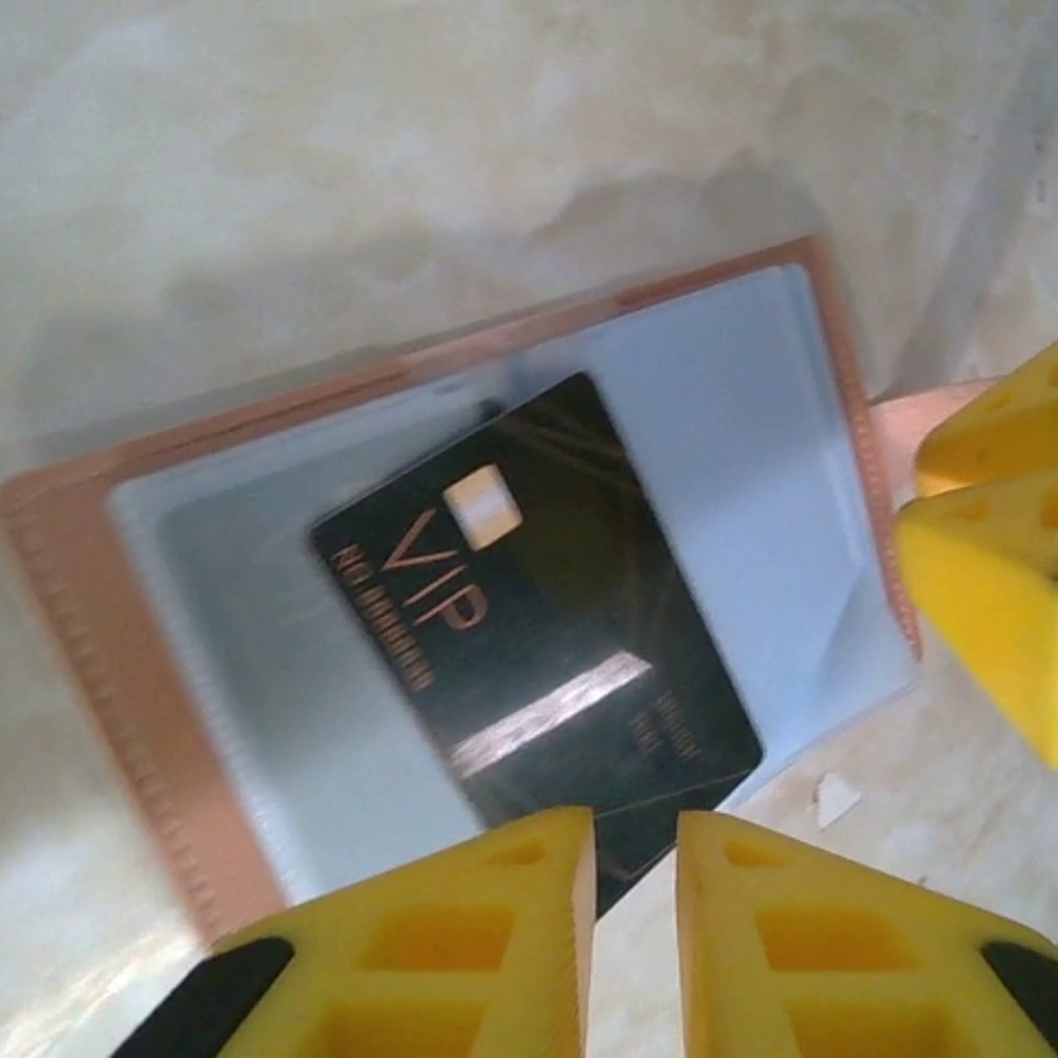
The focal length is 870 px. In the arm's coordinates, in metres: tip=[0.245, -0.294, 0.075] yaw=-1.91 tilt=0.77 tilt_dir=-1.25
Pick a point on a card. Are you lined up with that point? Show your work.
Card: pixel (534, 640)
Spot straight below the gripper: (436, 752)
Offset right in the image ≈ 0.016 m
Offset up in the image ≈ 0.016 m
Image right, in the arm's axes = (cos(yaw), sin(yaw)) = (cos(-1.91), sin(-1.91)) = (-0.333, -0.943)
Image up, in the arm's axes = (-sin(yaw), cos(yaw)) = (0.943, -0.333)
Move = offset right * image right + offset up * image up = 0.016 * (-0.333, -0.943) + 0.016 * (0.943, -0.333) = (0.010, -0.020) m
New position = tip + move = (0.245, -0.294) + (0.010, -0.020) = (0.255, -0.314) m
Length of the move = sqrt(0.010^2 + (-0.020)^2) = 0.022 m
Lined up (within 0.02 m)? 0.022 >= 0.02, so no
